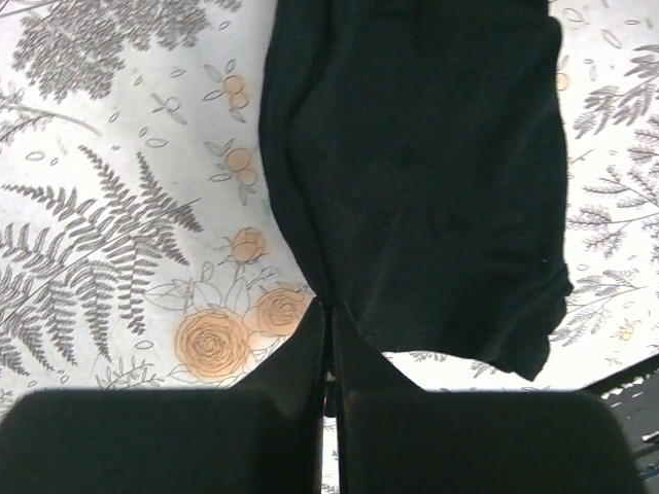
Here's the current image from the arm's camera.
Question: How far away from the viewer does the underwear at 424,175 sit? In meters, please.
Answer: 0.227 m, roughly.

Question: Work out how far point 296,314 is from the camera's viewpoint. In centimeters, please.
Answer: The depth is 23.8 cm.

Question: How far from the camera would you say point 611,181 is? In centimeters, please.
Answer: Looks like 23.8 cm.

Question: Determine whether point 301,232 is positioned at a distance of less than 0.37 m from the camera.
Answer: Yes.

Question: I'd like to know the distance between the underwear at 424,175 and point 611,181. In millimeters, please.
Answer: 106 mm

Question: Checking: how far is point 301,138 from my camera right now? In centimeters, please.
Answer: Looks like 21.9 cm.

